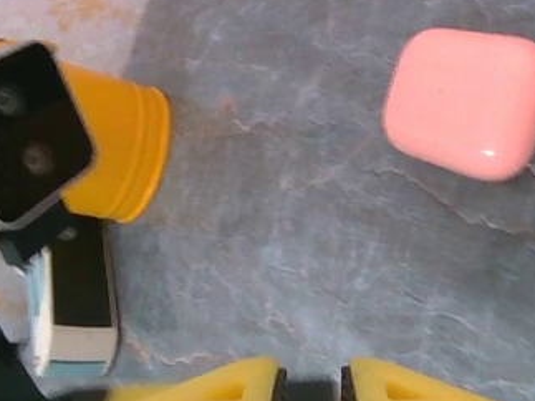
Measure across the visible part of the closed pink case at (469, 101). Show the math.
True span ≈ 4.4 cm
Edge pixels: (447, 170), (492, 33)
Span in pixels = √((492 − 447)² + (170 − 33)²) = 144 px
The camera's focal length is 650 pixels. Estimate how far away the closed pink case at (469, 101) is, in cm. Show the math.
Depth = focal length × true span ÷ span in pixels = 650 × 4.4 ÷ 144 = 19.9 cm
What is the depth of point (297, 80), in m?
0.307
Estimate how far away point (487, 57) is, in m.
0.195
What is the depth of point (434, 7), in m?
0.246
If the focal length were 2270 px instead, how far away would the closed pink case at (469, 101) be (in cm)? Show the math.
Depth = focal length × true span ÷ span in pixels = 2270 × 4.4 ÷ 144 = 69.4 cm
